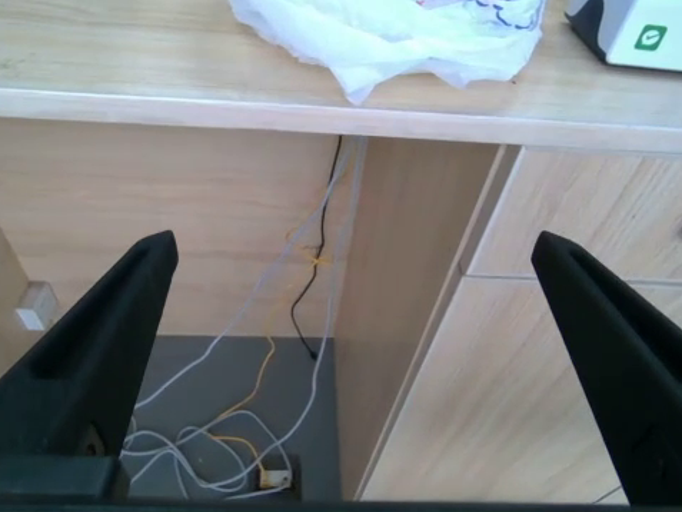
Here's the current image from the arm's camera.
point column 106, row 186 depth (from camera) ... 90 centimeters
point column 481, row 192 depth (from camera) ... 37 centimeters
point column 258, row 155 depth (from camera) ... 86 centimeters
